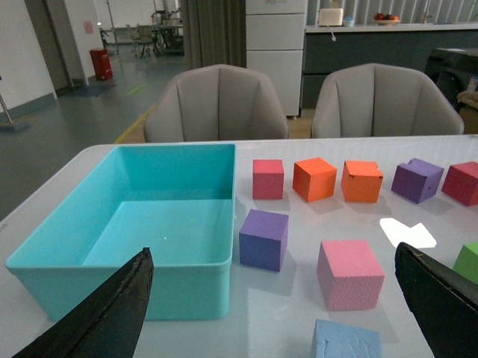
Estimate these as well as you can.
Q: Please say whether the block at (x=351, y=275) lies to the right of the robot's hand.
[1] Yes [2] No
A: [1] Yes
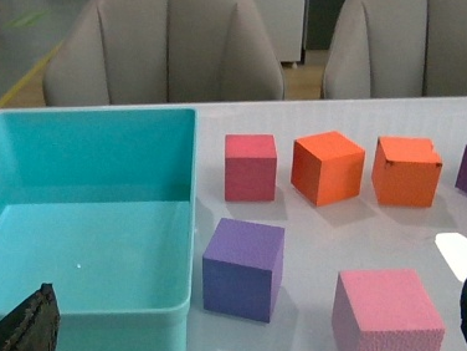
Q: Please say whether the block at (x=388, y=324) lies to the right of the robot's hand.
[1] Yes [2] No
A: [1] Yes
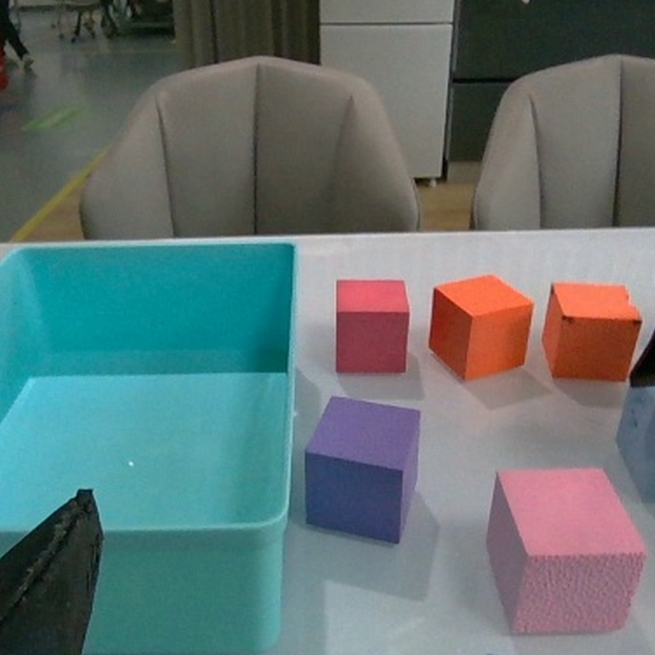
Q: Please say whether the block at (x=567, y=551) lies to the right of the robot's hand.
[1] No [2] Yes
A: [2] Yes
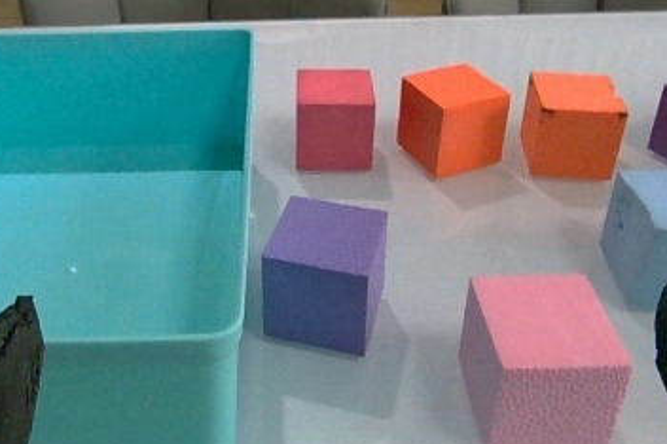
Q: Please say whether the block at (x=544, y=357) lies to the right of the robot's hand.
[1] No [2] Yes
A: [2] Yes
